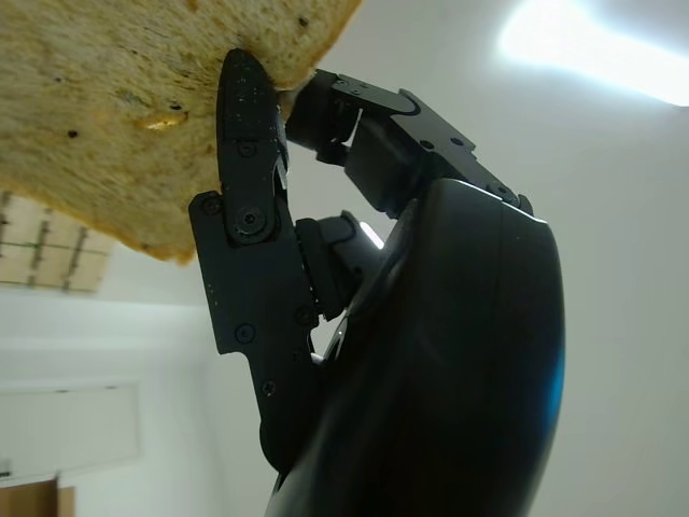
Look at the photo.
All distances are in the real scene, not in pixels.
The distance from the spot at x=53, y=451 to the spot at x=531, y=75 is 3.9 m.
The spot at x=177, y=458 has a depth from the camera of 2.6 m.
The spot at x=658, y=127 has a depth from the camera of 1.6 m.
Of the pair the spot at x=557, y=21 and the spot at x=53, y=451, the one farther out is the spot at x=53, y=451.
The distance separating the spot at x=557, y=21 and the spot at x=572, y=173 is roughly 0.9 m.
